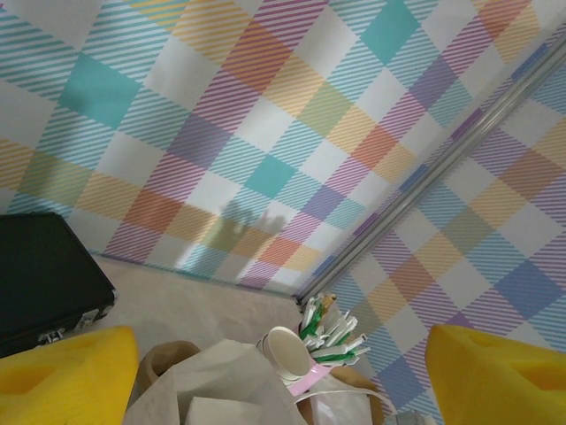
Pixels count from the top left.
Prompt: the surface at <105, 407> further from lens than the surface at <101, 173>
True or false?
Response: false

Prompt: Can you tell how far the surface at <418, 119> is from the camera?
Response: 30.6 inches

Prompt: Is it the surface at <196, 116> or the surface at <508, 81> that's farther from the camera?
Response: the surface at <508, 81>

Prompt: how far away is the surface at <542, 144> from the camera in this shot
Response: 29.4 inches

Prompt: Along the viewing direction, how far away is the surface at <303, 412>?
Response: 26.6 inches

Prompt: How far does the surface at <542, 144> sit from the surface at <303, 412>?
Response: 29.7 inches

